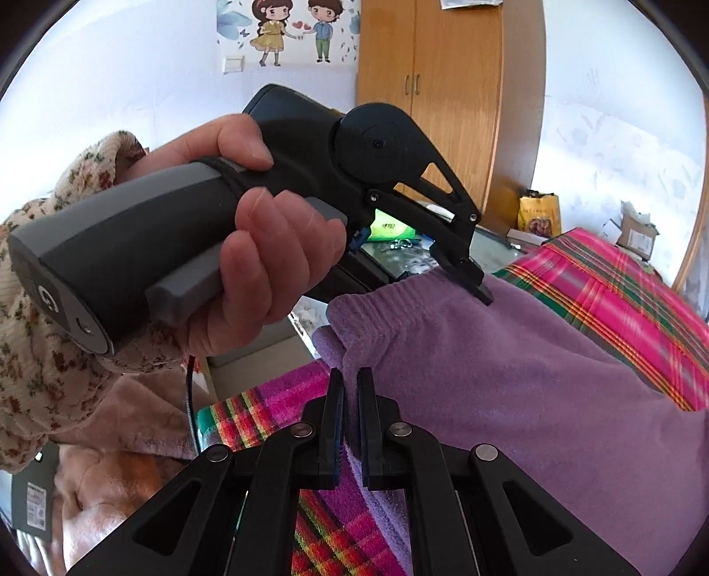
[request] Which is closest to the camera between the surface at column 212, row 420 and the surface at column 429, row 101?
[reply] The surface at column 212, row 420
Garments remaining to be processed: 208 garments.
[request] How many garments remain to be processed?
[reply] 208 garments
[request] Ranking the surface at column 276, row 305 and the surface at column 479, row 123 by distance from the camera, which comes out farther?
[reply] The surface at column 479, row 123
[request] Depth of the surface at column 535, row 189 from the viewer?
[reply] 44.6 inches
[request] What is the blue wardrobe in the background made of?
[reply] It appears to be brown wood, not blue.
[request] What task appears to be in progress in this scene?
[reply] Folding or arranging a garment.
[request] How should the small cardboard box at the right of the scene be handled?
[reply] Support it from beneath and keep it upright, as its top appears to be open.
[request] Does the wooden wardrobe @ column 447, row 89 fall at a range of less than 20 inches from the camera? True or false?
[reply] False
